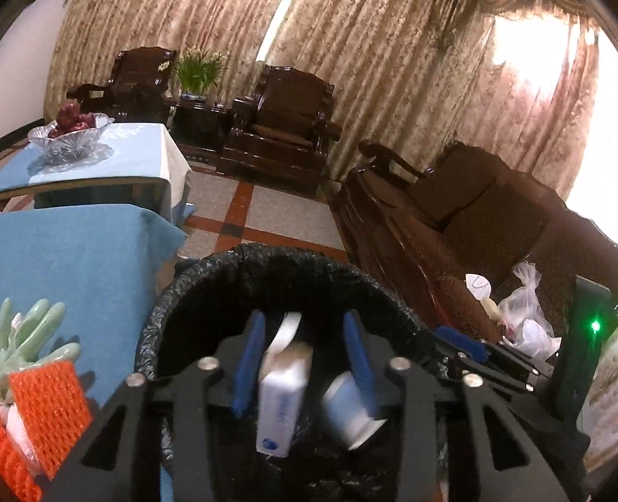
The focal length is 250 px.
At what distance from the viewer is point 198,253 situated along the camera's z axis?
102.5 centimetres

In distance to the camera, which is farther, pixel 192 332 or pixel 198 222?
pixel 198 222

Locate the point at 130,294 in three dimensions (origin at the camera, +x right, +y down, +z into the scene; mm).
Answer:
(-195, 47, 221)

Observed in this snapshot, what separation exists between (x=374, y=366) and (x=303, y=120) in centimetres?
237.5

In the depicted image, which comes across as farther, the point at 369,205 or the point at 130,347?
the point at 369,205

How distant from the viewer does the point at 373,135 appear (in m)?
2.469

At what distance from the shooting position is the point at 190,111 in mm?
1768

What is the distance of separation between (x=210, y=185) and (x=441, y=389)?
1754 mm

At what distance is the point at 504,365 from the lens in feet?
0.474

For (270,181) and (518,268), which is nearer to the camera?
(518,268)

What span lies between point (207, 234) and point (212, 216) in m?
0.181

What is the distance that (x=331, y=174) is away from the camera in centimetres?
266.7

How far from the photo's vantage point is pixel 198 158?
1833mm

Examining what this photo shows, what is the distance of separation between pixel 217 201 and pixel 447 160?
1.672 meters

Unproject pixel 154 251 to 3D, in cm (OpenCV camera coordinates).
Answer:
(-24.6, 0.0, 34.8)

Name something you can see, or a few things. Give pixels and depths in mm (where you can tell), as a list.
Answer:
- ridged mesh texture (51,401)
- round trash bin (263,270): 310 mm
- long wooden sofa (467,217): 1258 mm
- smooth blue cloth (59,254)

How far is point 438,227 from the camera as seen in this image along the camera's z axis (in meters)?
1.396

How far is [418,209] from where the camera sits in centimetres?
153.0
